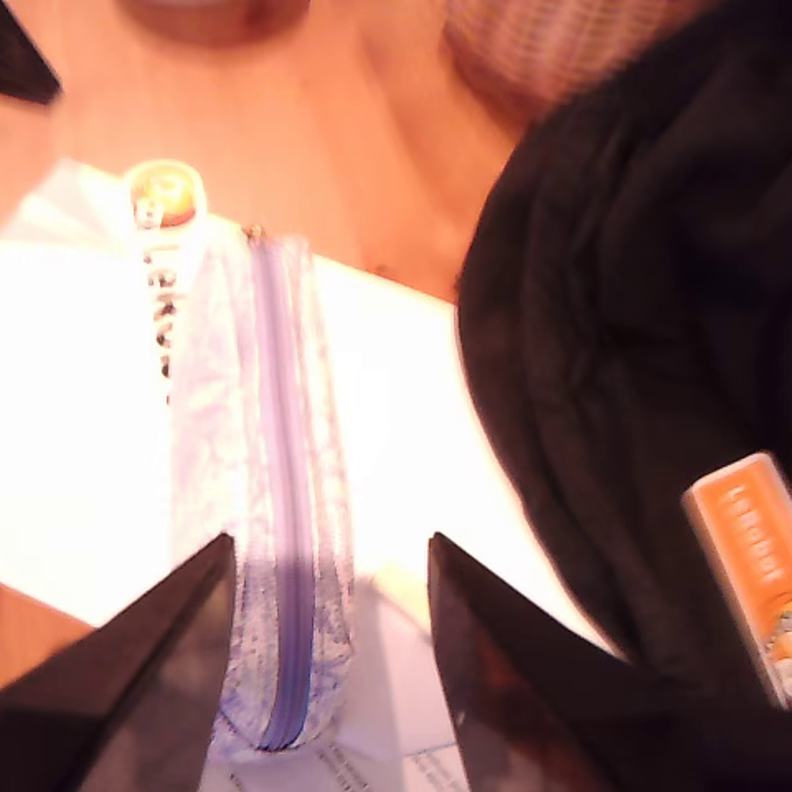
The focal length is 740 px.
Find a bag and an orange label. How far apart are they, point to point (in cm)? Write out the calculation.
Bag: pixel (259, 466), depth ≈ 23.5 cm
Orange label: pixel (754, 532), depth ≈ 30.4 cm
Difference in the image plane ≈ 19.8 cm
Depth difference = 30.4 − 23.5 = 6.9 cm
Straight-line distance = √(difference in the image plane² + depth difference²) = √(19.8² + 6.9²) = 21.0 cm
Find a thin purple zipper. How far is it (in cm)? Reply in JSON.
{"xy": [281, 395], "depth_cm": 24.6}
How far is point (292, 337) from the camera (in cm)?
26.0
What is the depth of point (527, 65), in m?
0.427
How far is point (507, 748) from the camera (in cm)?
9.2
